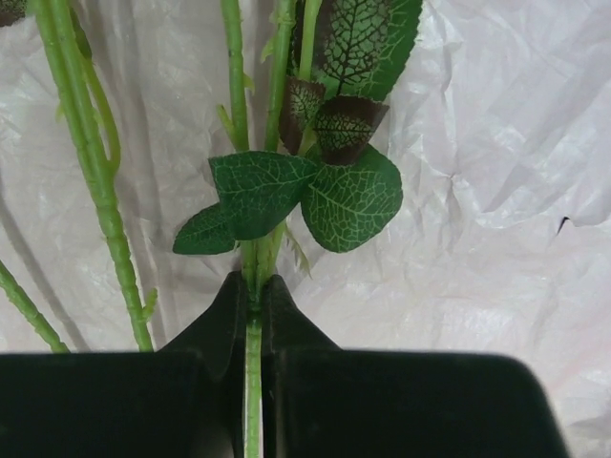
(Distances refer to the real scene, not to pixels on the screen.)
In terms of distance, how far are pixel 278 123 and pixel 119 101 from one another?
0.05m

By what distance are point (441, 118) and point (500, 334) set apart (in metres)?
0.09

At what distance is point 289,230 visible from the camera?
137 millimetres

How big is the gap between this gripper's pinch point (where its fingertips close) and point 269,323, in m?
0.05

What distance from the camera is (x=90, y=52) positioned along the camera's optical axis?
10.9 cm

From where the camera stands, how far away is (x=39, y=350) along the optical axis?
0.489ft

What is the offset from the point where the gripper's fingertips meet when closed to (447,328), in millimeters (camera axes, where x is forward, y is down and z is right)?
(12, 18, 71)

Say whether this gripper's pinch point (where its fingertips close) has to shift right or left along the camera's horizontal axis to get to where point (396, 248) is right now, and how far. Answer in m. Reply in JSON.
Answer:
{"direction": "right", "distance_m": 0.049}

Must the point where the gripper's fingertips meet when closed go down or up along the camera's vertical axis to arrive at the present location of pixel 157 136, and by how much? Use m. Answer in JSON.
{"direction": "up", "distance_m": 0.048}

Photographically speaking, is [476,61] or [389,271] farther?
[389,271]

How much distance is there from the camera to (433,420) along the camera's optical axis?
3.2 cm

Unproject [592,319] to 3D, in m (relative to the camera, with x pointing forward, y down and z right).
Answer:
(0.155, 0.032, 0.101)

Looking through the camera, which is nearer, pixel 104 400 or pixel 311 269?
pixel 104 400

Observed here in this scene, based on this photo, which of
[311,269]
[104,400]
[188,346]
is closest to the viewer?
[104,400]

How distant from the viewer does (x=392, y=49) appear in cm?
10.3

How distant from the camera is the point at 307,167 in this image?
0.363 ft

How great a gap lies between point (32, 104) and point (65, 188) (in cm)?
2.6

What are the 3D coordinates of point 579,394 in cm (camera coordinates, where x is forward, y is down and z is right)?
(17.1, 6.5, 10.6)

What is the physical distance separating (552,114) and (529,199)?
2.5cm

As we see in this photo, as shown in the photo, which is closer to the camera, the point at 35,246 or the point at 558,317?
the point at 35,246

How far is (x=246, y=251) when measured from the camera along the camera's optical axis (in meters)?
0.13

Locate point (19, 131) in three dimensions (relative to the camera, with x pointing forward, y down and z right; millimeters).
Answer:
(116, -30, -86)

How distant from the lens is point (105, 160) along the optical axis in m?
0.11

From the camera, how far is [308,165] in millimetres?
110

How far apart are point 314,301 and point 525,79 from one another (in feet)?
0.31

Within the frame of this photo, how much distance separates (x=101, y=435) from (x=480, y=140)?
126mm

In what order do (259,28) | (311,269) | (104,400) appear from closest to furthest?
(104,400), (259,28), (311,269)
